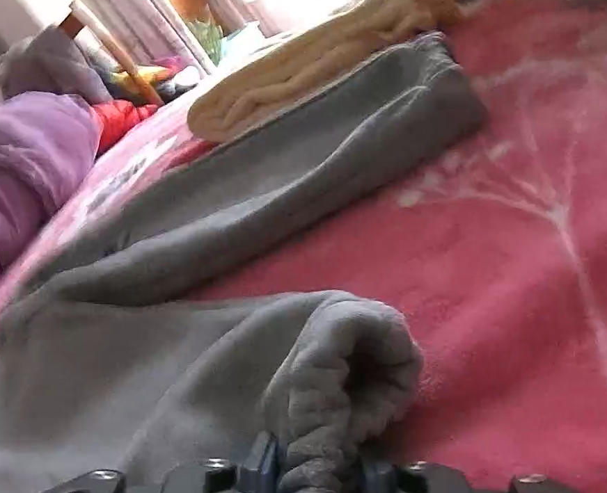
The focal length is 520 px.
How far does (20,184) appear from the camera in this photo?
2.888ft

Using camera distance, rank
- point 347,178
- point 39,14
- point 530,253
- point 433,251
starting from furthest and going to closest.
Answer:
point 39,14 → point 347,178 → point 433,251 → point 530,253

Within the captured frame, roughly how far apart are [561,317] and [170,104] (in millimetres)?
1185

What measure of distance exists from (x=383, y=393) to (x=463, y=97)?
18.8cm

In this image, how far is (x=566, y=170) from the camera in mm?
199

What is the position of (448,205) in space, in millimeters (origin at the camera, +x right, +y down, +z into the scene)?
(65, -20, 228)

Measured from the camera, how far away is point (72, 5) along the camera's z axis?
1368mm

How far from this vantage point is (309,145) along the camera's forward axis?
355 millimetres

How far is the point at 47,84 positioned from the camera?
4.703 ft

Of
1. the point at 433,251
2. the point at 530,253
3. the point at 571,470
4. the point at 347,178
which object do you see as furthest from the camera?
the point at 347,178

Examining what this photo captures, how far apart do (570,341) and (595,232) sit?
49 mm

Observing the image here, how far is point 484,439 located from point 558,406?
0.023m

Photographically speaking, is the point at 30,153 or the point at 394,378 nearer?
the point at 394,378

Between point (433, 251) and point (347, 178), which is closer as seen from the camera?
point (433, 251)

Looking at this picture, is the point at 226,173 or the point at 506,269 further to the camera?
the point at 226,173

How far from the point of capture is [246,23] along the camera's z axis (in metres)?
3.155

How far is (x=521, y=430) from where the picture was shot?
123 millimetres

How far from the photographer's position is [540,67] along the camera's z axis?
291mm

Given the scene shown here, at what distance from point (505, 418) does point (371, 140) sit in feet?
0.561

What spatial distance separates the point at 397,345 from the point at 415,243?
4.00 inches

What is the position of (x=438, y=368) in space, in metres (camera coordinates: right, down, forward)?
(0.043, 0.038, 0.158)

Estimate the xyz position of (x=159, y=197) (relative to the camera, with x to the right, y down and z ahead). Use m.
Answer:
(-0.116, -0.042, 0.410)

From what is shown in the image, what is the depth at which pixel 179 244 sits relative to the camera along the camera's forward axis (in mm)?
263
